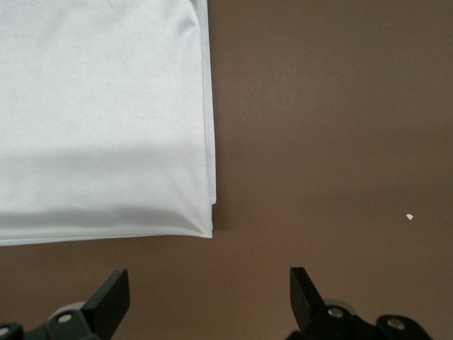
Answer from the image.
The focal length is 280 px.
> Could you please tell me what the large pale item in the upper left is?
It looks like a folded piece of white cloth.
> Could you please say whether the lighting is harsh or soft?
Soft and fairly dim
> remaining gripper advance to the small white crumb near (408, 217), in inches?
Projected onto the approach axis, the distance from the fingertips to the small white crumb near (408, 217) comes to 8.6 inches.
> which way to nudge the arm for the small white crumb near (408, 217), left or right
With the gripper as reference, the small white crumb near (408, 217) sits to the right.
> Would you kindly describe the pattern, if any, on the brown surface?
Plain, with no obvious pattern
